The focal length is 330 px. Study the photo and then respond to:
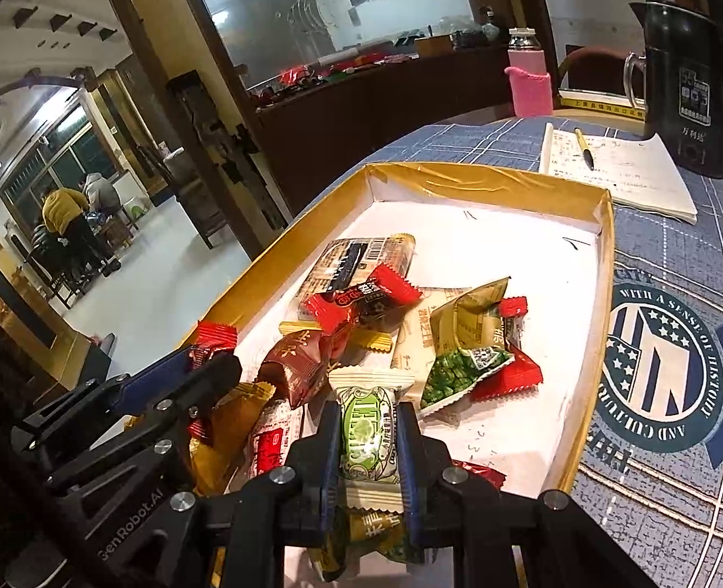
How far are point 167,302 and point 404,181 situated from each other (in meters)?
2.169

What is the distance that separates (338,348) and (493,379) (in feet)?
0.267

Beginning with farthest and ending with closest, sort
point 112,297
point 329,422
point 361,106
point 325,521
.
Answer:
1. point 112,297
2. point 361,106
3. point 329,422
4. point 325,521

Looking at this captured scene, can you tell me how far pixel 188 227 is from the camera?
2887 mm

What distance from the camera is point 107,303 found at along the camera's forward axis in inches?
97.84

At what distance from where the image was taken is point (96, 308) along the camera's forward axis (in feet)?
8.347

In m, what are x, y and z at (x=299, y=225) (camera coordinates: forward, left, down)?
(0.273, 0.052, -0.058)

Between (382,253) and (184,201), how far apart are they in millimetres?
2431

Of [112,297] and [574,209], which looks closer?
[574,209]

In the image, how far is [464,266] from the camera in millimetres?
230

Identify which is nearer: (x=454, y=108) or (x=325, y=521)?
(x=325, y=521)

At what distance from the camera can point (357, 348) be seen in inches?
7.93

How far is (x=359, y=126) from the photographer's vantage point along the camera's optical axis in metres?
1.169

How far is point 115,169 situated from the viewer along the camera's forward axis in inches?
143.02

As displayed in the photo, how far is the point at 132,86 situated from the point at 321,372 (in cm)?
529.7

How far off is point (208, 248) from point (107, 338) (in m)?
1.067

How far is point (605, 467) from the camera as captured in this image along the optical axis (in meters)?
0.109

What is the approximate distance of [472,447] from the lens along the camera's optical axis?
5.49 inches

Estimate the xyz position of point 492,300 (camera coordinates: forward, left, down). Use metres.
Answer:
(0.153, -0.063, 0.002)

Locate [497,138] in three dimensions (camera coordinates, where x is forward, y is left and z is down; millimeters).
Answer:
(391, -181, -216)

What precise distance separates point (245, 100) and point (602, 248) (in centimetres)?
121.3

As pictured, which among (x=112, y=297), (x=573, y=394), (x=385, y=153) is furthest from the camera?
(x=112, y=297)

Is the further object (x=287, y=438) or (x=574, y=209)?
(x=574, y=209)
